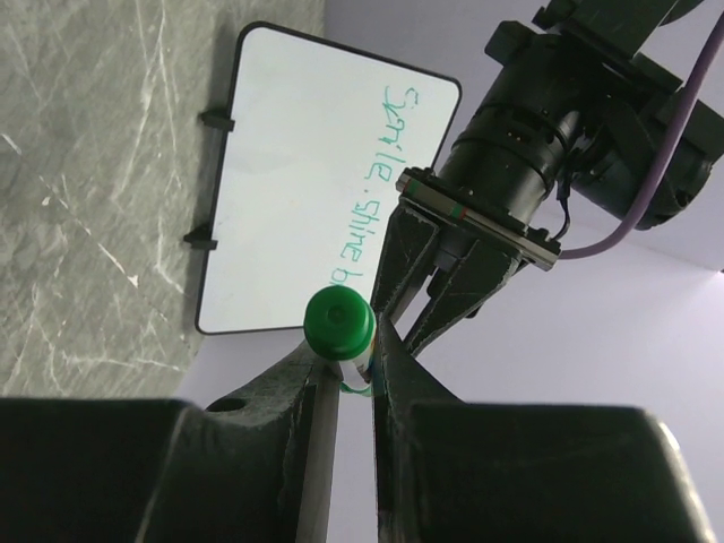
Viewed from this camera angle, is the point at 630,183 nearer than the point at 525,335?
Yes

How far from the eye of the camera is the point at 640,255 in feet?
2.969

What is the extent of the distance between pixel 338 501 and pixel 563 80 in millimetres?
660

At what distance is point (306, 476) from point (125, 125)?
377 millimetres

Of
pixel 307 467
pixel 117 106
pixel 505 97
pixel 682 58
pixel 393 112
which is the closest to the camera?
pixel 307 467

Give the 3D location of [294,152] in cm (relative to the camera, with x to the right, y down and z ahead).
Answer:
(-9.1, -14.1, 53.4)

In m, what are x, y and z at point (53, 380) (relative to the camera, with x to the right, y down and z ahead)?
(-0.287, 0.101, 0.399)

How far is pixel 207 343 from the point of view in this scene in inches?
29.64

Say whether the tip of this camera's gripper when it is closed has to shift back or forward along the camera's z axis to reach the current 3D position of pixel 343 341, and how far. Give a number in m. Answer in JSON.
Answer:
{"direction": "back", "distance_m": 0.049}

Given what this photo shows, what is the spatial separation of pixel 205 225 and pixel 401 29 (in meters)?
0.449

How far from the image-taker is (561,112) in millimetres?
227

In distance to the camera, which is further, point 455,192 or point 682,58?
point 682,58

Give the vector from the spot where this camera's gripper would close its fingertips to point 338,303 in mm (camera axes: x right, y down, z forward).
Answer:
(-2, -11, -48)

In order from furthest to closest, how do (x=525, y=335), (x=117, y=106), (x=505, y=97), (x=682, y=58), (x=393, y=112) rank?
(x=525, y=335) → (x=682, y=58) → (x=393, y=112) → (x=117, y=106) → (x=505, y=97)

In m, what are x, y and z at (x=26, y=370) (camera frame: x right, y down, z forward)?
(-0.283, 0.084, 0.362)

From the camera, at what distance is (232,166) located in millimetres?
512

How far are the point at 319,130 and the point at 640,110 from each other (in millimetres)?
374

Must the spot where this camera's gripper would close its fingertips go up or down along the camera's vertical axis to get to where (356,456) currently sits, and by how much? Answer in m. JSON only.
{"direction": "down", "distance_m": 0.283}

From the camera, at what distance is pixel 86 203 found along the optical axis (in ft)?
1.165

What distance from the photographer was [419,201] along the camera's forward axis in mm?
200

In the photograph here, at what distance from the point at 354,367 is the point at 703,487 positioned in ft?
2.935

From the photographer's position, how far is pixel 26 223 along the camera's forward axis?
0.308 meters

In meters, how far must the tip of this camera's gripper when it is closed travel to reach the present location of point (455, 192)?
0.085

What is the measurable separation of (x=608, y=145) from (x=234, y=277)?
489mm

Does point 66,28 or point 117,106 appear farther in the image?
point 117,106

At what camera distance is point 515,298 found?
85.0cm

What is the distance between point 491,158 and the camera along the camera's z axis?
0.732 ft
